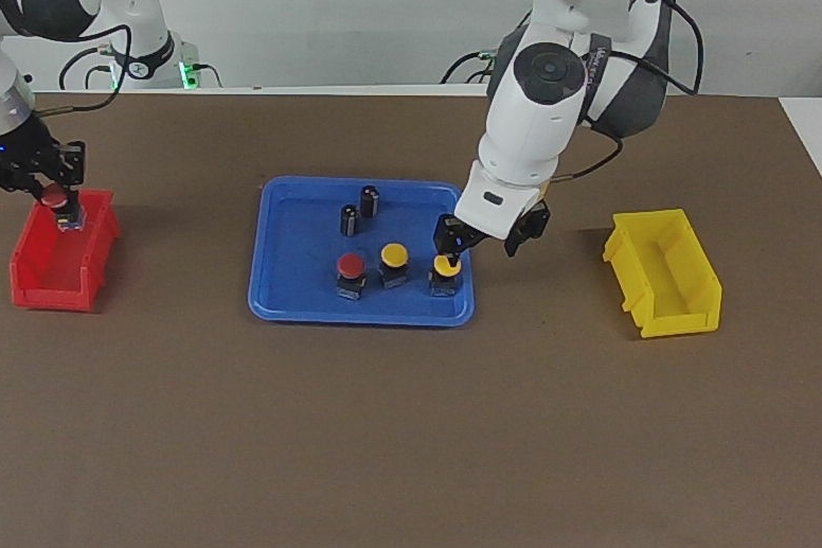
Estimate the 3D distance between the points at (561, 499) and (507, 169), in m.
0.444
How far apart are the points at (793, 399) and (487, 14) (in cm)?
128.4
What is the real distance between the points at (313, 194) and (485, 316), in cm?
34.7
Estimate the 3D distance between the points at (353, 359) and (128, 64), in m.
0.744
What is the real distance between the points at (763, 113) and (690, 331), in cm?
55.7
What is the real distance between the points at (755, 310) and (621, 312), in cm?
21.3
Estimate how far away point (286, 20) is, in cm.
185.5
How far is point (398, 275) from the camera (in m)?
0.983
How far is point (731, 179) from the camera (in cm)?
114.2
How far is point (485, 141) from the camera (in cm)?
70.6
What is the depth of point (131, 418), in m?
0.879
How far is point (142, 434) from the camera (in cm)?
86.6
